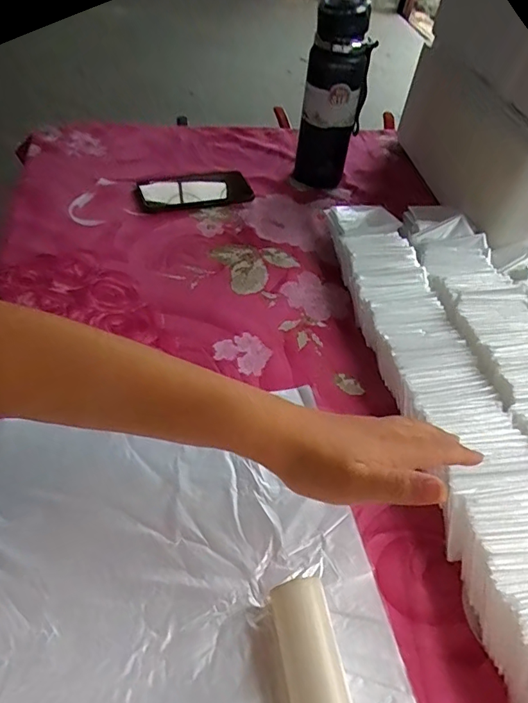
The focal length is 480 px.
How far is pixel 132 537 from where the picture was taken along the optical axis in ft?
1.27

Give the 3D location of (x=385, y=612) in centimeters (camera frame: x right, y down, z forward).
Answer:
(9.5, 20.3, 36.4)

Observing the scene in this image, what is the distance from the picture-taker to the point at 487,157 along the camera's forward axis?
2.182ft

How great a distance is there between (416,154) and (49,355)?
0.76 m

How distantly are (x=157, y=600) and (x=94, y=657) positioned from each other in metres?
0.05

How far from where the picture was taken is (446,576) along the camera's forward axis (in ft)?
1.27

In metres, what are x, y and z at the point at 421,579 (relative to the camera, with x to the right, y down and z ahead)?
(0.129, 0.188, 0.385)

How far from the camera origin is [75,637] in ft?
1.11

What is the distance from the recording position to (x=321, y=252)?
634 millimetres

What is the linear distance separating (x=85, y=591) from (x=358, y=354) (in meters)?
0.35

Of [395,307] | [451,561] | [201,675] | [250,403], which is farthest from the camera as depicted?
[395,307]

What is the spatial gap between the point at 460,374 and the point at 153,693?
376mm

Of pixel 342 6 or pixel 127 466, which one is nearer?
pixel 127 466

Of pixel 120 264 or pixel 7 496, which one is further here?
pixel 120 264

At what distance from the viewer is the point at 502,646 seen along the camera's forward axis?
34.6cm

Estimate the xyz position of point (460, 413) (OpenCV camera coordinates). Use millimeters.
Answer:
(186, 59, 445)

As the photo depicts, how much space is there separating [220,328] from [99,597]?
0.29 m

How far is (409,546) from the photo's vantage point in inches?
15.90

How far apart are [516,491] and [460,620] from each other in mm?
113

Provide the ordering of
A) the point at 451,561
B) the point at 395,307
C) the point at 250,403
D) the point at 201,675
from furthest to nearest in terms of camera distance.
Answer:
the point at 395,307, the point at 451,561, the point at 201,675, the point at 250,403

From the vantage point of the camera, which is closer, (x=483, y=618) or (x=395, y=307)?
(x=483, y=618)

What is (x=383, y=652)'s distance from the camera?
13.65 inches

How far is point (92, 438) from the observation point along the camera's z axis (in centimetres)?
43.4
